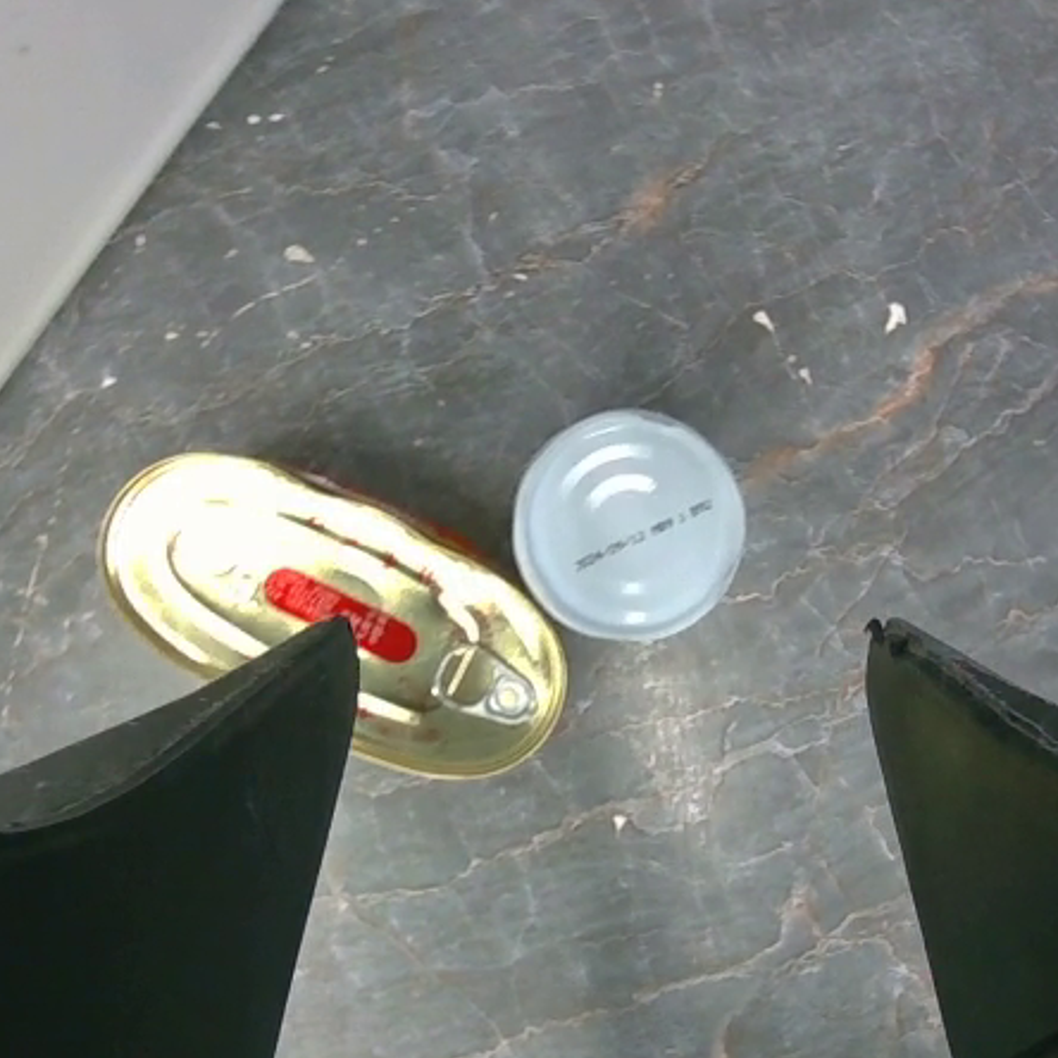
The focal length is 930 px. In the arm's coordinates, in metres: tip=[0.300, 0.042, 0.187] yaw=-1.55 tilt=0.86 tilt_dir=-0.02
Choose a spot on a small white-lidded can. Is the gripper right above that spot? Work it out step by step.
Small white-lidded can: pixel (627, 511)
Going straight down, the gripper lands at: (590, 596)
Offset right in the image ≈ 0.010 m
Offset up in the image ≈ 0.024 m
Image right, in the arm's axes = (cos(yaw), sin(yaw)) = (cos(-1.55), sin(-1.55)) = (0.021, -1.000)
Image up, in the arm's axes = (-sin(yaw), cos(yaw)) = (1.000, 0.021)
Move = offset right * image right + offset up * image up = 0.010 * (0.021, -1.000) + 0.024 * (1.000, 0.021) = (0.024, -0.009) m
Goal = tip + move = (0.300, 0.042) + (0.024, -0.009) = (0.324, 0.033) m
Length of the move = sqrt(0.024^2 + (-0.009)^2) = 0.026 m
Lined up (within 0.02 m)? 0.026 >= 0.02, so no
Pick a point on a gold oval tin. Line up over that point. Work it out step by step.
Gold oval tin: pixel (229, 551)
Going straight down, the gripper lands at: (590, 596)
Offset right in the image ≈ -0.108 m
Offset up in the image ≈ 0.011 m
Image right, in the arm's axes = (cos(yaw), sin(yaw)) = (cos(-1.55), sin(-1.55)) = (0.021, -1.000)
Image up, in the arm's axes = (-sin(yaw), cos(yaw)) = (1.000, 0.021)
Move = offset right * image right + offset up * image up = -0.108 * (0.021, -1.000) + 0.011 * (1.000, 0.021) = (0.009, 0.108) m
Goal = tip + move = (0.300, 0.042) + (0.009, 0.108) = (0.309, 0.150) m
Length of the move = sqrt(0.009^2 + 0.108^2) = 0.108 m
Lined up before moving (within 0.02 m)? 0.108 >= 0.02, so no
